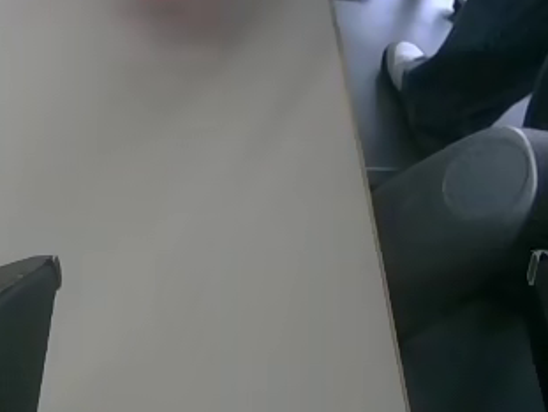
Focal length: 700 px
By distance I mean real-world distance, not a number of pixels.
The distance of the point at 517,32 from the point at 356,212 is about 72.9 cm.
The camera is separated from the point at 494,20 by 91.2 cm.
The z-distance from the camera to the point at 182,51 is 28.6 cm.
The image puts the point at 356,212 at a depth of 25.9 cm.
